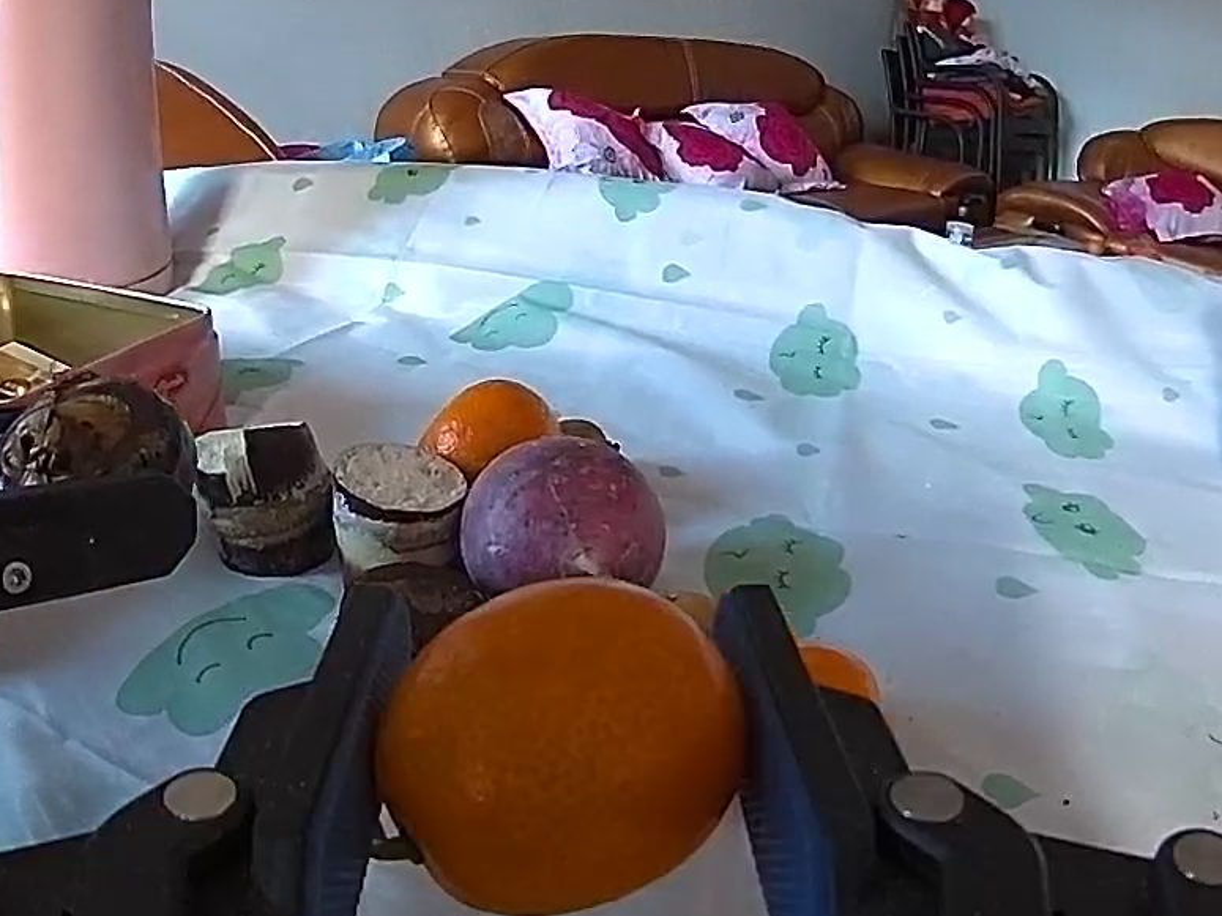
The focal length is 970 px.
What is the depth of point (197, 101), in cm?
145.8
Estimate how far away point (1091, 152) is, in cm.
348.7
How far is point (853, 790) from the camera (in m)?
0.077
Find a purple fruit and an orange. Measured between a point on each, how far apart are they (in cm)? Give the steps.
Purple fruit: pixel (555, 510), depth ≈ 22.9 cm
Orange: pixel (563, 737), depth ≈ 8.7 cm
Difference in the image plane ≈ 0.1 cm
Depth difference = 22.9 − 8.7 = 14.2 cm
Distance = √(difference in the image plane² + depth difference²) = √(0.1² + 14.2²) = 14.2 cm
